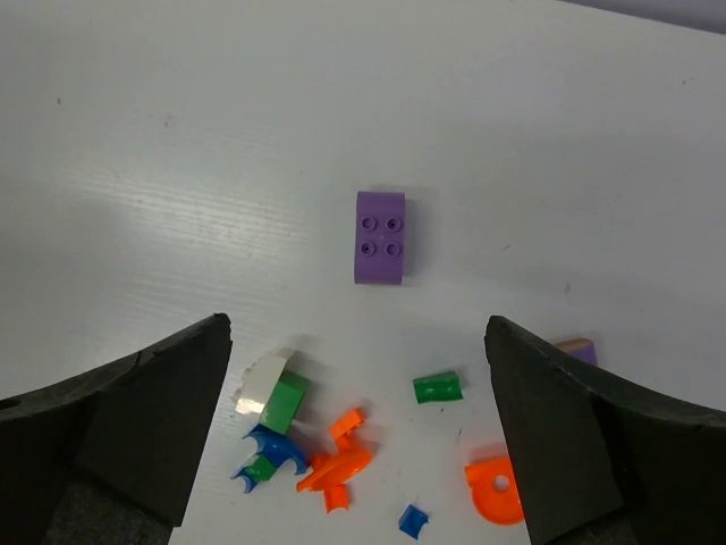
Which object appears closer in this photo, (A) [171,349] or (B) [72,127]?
(A) [171,349]

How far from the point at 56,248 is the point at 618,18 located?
0.446 m

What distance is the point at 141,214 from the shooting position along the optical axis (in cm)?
32.4

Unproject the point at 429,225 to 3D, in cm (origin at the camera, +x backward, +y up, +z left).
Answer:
(-32.3, 3.2, -4.2)

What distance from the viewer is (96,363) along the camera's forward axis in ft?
1.069

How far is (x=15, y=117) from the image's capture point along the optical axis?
0.323 meters

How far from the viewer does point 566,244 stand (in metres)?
0.323

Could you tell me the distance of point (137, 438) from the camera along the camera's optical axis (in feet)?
0.304

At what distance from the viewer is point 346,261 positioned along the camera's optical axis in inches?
12.75

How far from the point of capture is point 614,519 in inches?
2.81

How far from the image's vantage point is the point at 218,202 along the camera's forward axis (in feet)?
1.062

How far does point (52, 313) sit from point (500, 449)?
345mm

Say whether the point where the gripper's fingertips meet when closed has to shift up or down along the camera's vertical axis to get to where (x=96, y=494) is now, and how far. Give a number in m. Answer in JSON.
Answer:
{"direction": "down", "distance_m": 0.022}

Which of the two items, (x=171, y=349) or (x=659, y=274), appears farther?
(x=659, y=274)

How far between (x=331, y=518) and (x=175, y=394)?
26.6 centimetres

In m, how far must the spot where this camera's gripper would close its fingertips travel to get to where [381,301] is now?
0.176

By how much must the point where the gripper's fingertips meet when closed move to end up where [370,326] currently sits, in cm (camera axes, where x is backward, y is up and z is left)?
(-17.5, -2.3, -0.4)

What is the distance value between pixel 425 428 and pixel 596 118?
0.258 m

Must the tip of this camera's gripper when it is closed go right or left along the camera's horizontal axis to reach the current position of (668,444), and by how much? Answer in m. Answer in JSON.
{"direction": "right", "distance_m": 0.043}

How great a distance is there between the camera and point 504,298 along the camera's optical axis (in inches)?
12.75

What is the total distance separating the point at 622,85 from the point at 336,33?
8.36 inches

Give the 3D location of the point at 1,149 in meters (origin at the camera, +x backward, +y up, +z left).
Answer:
(-0.324, 0.089, 0.272)

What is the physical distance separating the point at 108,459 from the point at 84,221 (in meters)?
0.299

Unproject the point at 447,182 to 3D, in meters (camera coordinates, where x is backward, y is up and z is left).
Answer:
(-0.323, 0.063, -0.055)
